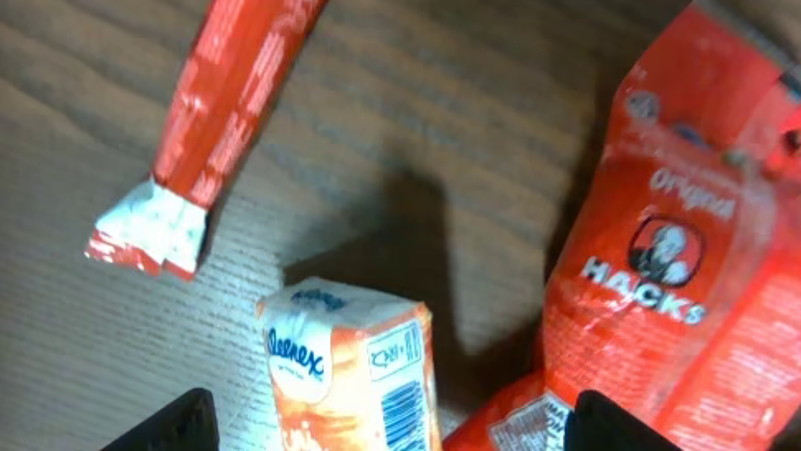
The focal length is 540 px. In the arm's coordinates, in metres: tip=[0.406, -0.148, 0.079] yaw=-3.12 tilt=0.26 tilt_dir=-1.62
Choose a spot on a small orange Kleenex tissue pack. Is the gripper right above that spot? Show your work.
Small orange Kleenex tissue pack: pixel (359, 413)
Spot straight below the gripper: (380, 340)
Error right in the image ≈ -0.005 m
Error up in the image ≈ -0.020 m
Image right, in the arm's axes = (cos(yaw), sin(yaw)) = (cos(-3.12), sin(-3.12)) = (-1.000, -0.022)
Image up, in the arm's axes = (-sin(yaw), cos(yaw)) = (0.022, -1.000)
Move = error right * image right + error up * image up = -0.005 * (-1.000, -0.022) + (-0.020) * (0.022, -1.000) = (0.005, 0.020) m
Goal = tip + move = (0.406, -0.148) + (0.005, 0.020) = (0.411, -0.128) m
Distance to move = sqrt(0.005^2 + 0.020^2) = 0.021 m
Lined up (within 0.02 m)? 0.021 >= 0.02, so no
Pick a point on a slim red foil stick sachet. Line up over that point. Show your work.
Slim red foil stick sachet: pixel (243, 83)
Spot straight below the gripper: (380, 340)
Error right in the image ≈ -0.040 m
Error up in the image ≈ 0.063 m
Image right, in the arm's axes = (cos(yaw), sin(yaw)) = (cos(-3.12), sin(-3.12)) = (-1.000, -0.022)
Image up, in the arm's axes = (-sin(yaw), cos(yaw)) = (0.022, -1.000)
Move = error right * image right + error up * image up = -0.040 * (-1.000, -0.022) + 0.063 * (0.022, -1.000) = (0.041, -0.062) m
Goal = tip + move = (0.406, -0.148) + (0.041, -0.062) = (0.447, -0.210) m
Distance to move = sqrt(0.041^2 + (-0.062)^2) = 0.074 m
Already lined up (within 0.02 m)? 0.074 >= 0.02, so no
